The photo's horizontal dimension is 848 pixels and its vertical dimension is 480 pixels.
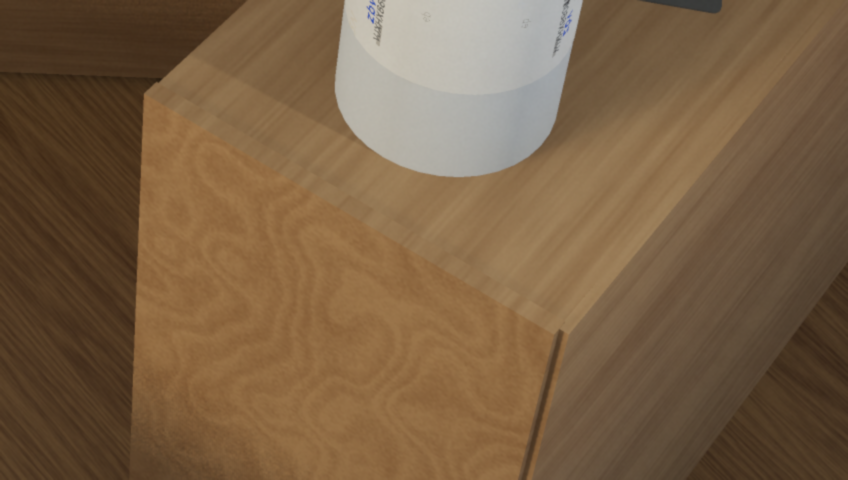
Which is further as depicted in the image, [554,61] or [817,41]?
[817,41]

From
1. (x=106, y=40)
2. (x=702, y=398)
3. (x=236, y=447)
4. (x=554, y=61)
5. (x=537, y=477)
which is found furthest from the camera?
(x=106, y=40)

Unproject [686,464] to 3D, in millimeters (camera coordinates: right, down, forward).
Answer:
(117, 100, 1123)

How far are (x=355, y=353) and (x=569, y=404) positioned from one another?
76 mm

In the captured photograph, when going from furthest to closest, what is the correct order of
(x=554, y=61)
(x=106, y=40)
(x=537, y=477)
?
1. (x=106, y=40)
2. (x=537, y=477)
3. (x=554, y=61)

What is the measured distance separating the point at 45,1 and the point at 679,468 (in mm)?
381

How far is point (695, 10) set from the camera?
2.919 ft

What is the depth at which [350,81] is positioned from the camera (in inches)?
32.38

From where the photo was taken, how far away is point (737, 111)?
0.860m

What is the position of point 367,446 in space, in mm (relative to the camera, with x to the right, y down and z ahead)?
(-20, 73, 892)

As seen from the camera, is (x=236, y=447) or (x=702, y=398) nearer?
(x=236, y=447)

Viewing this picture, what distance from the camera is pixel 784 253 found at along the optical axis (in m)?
1.064

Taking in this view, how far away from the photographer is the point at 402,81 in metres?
0.799

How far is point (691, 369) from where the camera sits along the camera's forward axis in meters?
1.012

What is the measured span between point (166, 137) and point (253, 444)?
0.146m

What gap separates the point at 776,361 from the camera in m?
1.192

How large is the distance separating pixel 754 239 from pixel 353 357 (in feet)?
0.663

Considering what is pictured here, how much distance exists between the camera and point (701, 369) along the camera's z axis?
1032 mm

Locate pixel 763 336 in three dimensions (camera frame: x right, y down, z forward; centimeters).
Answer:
(15.2, 4.3, 112.8)

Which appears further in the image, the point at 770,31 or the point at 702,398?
the point at 702,398

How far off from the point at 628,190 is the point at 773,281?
10.22 inches

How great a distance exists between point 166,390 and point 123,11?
1.067 ft

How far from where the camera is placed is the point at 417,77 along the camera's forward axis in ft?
2.606
